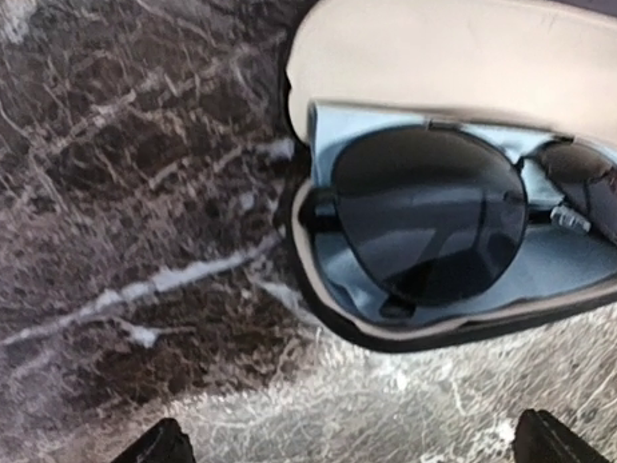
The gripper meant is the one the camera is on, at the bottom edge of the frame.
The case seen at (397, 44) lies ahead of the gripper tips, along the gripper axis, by 2.4 inches.
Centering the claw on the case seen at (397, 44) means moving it 0.4 inches right and 3.0 inches up.
